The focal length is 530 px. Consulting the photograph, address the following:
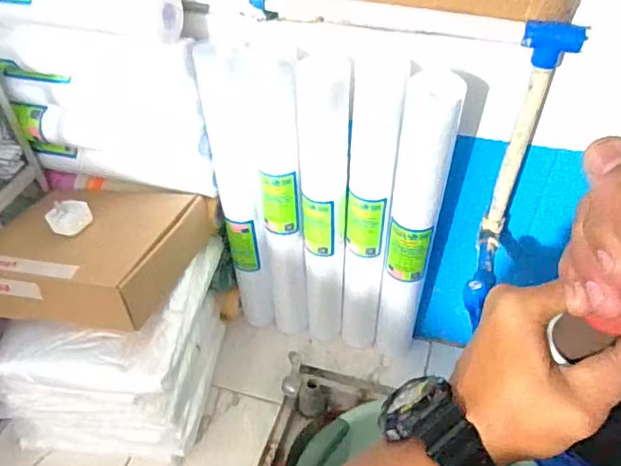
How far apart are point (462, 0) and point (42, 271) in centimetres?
57.8

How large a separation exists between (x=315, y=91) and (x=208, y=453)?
0.554 m

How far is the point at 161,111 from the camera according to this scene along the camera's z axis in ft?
2.297

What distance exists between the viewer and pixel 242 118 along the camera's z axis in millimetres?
666

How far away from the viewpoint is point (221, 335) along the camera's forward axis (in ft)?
2.916

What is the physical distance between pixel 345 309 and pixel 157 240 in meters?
0.348

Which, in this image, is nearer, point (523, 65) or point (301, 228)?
point (523, 65)

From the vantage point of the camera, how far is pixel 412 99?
0.564 meters

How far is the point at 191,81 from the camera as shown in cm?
64.4

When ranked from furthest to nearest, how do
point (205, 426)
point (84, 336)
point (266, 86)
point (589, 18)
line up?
point (205, 426) > point (84, 336) > point (266, 86) > point (589, 18)

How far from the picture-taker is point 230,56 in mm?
612

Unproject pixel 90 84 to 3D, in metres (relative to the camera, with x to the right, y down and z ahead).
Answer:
(-0.290, -0.196, 0.696)

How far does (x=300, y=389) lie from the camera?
32.55 inches

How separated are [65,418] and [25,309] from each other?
0.559 ft

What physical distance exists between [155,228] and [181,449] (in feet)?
1.047

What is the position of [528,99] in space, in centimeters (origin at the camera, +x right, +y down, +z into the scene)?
(23.5, -14.4, 57.2)

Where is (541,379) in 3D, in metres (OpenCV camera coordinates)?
(0.117, 0.075, 0.269)

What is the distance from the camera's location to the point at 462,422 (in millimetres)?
295

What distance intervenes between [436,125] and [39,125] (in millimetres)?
559

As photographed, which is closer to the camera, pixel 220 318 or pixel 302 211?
pixel 302 211

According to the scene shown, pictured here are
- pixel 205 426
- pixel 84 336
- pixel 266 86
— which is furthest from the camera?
pixel 205 426

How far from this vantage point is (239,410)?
84.1 cm

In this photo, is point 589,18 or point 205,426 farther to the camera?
point 205,426
